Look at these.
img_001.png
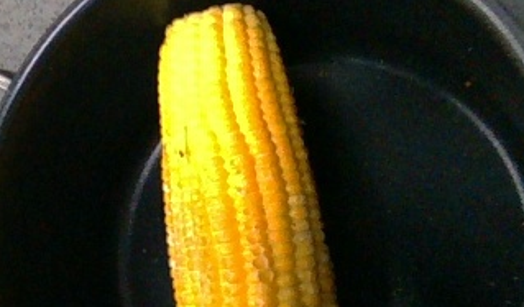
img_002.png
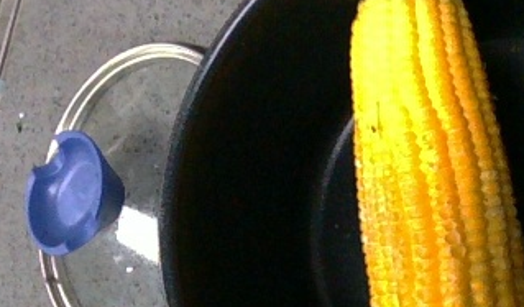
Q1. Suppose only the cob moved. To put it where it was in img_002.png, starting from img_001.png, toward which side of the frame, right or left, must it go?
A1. Right

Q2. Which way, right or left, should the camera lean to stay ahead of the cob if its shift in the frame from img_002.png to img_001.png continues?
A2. Left

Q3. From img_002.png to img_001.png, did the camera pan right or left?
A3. Right

